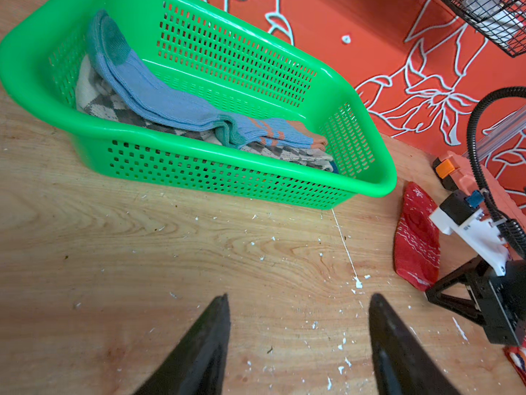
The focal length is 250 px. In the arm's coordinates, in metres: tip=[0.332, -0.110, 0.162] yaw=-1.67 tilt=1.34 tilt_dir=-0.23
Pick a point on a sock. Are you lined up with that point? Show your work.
Sock: at (167, 107)
Spot straight below the gripper: (202, 380)
Error right in the image ≈ -0.103 m
Error up in the image ≈ 0.190 m
Image right, in the arm's axes = (cos(yaw), sin(yaw)) = (cos(-1.67), sin(-1.67)) = (-0.099, -0.995)
Image up, in the arm's axes = (-sin(yaw), cos(yaw)) = (0.995, -0.099)
Move = error right · image right + error up · image up = -0.103 · (-0.099, -0.995) + 0.190 · (0.995, -0.099) = (0.199, 0.084) m
Target = tip + move = (0.332, -0.110) + (0.199, 0.084) = (0.531, -0.026) m
Distance to move = √(0.199² + 0.084²) = 0.216 m
Lined up (within 0.02 m)? 0.216 ≥ 0.02, so no
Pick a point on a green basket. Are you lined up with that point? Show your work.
Green basket: at (214, 58)
Spot straight below the gripper: (202, 380)
Error right in the image ≈ -0.092 m (measured parallel to the ground, though from here the point appears right of the landing spot)
Error up in the image ≈ 0.351 m
Image right, in the arm's axes = (cos(yaw), sin(yaw)) = (cos(-1.67), sin(-1.67)) = (-0.099, -0.995)
Image up, in the arm's axes = (-sin(yaw), cos(yaw)) = (0.995, -0.099)
Move = error right · image right + error up · image up = -0.092 · (-0.099, -0.995) + 0.351 · (0.995, -0.099) = (0.358, 0.057) m
Target = tip + move = (0.332, -0.110) + (0.358, 0.057) = (0.690, -0.053) m
Distance to move = √(0.358² + 0.057²) = 0.363 m
Lined up (within 0.02 m)? 0.363 ≥ 0.02, so no
